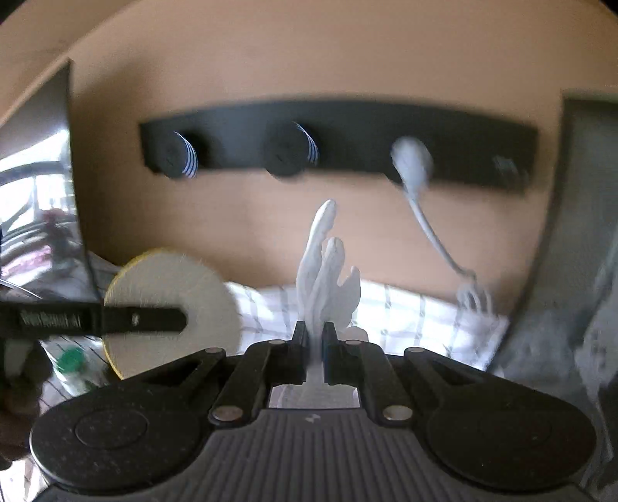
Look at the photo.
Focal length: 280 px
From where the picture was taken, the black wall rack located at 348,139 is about 0.271 metres away.
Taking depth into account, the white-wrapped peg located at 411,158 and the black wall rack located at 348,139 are 0.074 metres apart.
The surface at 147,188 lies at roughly 0.384 metres from the camera.
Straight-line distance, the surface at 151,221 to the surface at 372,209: 0.342 metres.
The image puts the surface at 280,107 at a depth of 0.273 metres.
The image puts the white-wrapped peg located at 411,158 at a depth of 0.228 metres.
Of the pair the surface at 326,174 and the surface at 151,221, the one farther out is the surface at 151,221.
